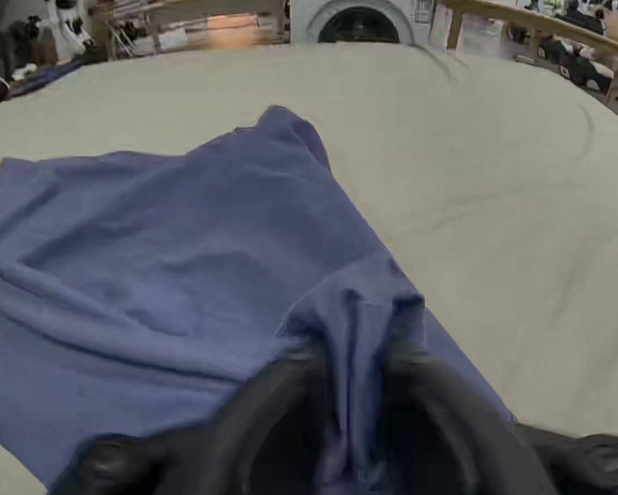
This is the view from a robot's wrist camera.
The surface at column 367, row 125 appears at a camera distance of thirty-six centimetres.
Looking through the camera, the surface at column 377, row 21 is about one hundred centimetres away.
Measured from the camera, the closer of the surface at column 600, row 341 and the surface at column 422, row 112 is the surface at column 600, row 341.
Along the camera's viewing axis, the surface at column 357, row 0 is ninety-three centimetres out.
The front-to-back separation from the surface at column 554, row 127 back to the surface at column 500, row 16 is forty-six centimetres.
